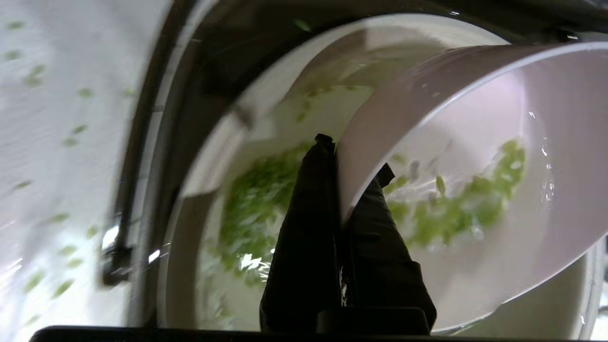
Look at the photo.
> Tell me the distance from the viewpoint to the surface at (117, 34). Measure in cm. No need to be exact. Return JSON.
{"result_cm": 26}
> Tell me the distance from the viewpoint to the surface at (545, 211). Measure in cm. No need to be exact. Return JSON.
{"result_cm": 15}
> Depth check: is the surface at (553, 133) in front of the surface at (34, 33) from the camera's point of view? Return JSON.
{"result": true}
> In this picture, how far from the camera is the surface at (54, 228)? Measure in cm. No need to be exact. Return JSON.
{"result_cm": 25}
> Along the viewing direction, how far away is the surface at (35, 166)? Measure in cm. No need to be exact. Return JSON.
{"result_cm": 25}
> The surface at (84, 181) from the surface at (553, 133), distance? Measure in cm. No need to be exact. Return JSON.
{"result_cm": 32}
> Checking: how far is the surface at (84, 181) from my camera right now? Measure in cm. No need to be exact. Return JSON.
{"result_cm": 26}
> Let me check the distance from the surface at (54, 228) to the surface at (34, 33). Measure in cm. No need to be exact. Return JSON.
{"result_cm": 16}
